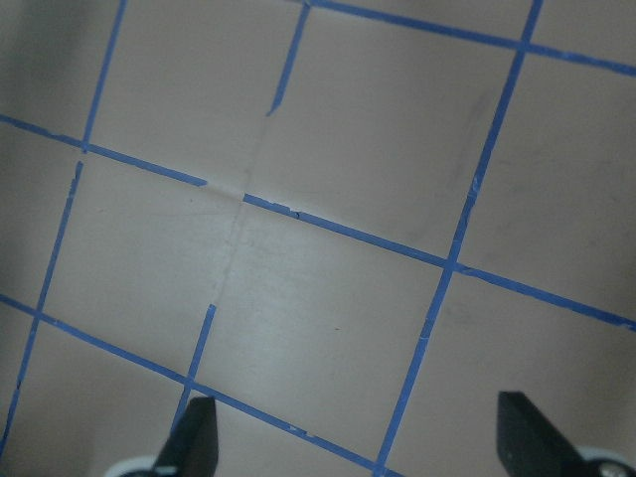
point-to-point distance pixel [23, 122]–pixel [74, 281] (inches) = 9.2
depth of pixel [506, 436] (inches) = 5.5
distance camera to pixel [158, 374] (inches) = 22.8
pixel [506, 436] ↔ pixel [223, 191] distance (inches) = 18.5
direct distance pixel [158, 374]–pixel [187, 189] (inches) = 9.3
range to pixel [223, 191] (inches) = 22.0
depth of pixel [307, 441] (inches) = 20.9
